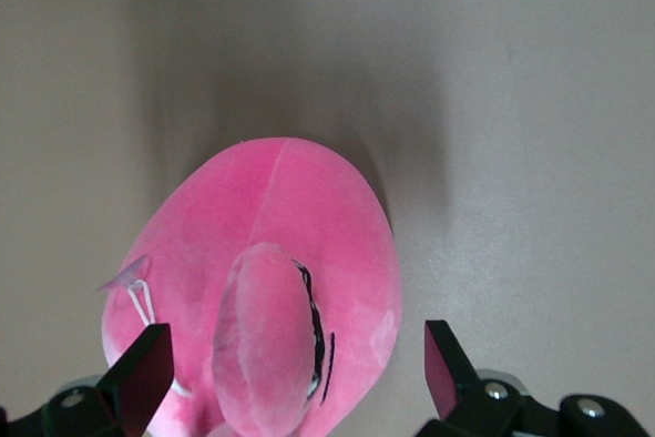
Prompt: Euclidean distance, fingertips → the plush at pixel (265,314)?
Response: 32 millimeters

